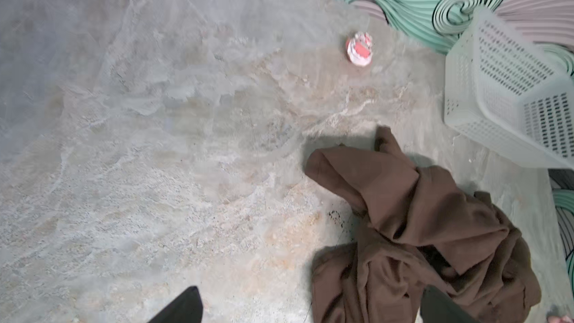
To reach the horizontal middle of the picture, the brown cloth @ (434, 236) must slide left.
Vertical direction of the small pink-and-white figurine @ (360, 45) from the brown cloth @ (434, 236) in the frame: up
